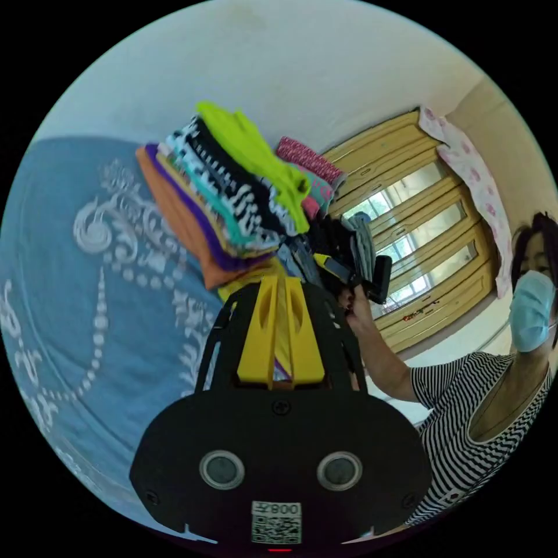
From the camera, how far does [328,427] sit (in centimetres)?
4.0

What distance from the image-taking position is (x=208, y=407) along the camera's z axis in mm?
45

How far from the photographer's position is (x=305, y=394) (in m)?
0.050

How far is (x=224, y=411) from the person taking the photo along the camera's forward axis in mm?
44

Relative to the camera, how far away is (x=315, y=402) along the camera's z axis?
48mm

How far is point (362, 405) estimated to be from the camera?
1.78 inches

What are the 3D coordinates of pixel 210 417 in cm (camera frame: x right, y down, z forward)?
(-2.5, 4.7, 4.2)

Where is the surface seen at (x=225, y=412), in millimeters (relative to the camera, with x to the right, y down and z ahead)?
(-19, 45, 44)

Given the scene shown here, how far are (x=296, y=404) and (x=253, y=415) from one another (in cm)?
1.6

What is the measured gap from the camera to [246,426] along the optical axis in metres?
0.041

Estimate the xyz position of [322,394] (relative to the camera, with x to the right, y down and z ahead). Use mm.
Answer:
(15, 40, 50)

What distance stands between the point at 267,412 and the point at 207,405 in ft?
0.072

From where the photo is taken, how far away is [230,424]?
41mm

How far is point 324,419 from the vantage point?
0.140 ft
